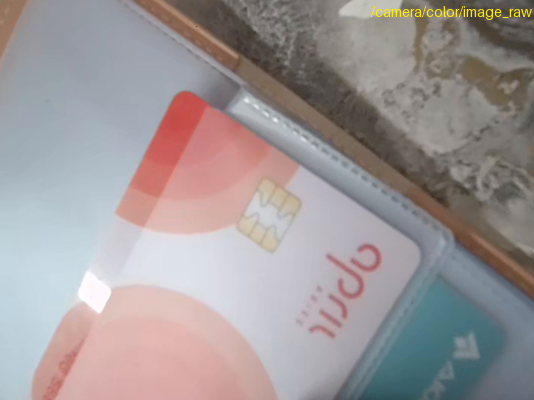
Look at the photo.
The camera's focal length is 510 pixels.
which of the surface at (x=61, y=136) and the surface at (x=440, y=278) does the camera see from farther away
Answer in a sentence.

It's the surface at (x=61, y=136).

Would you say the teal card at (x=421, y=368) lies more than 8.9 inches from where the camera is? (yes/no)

No.

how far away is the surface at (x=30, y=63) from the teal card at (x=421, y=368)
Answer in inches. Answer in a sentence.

I get 4.2 inches.

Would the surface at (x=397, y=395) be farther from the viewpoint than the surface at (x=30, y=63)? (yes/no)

No.

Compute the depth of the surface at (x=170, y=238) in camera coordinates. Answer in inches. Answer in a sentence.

I'd estimate 4.1 inches.

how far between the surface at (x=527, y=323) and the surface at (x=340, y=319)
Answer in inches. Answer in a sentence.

The distance is about 1.3 inches.

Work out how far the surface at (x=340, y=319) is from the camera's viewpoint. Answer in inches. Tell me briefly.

About 3.7 inches from the camera.

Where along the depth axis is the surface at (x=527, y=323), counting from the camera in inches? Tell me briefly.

3.4 inches or so.

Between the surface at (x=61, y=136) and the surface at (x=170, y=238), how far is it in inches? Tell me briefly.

Just about 1.4 inches.

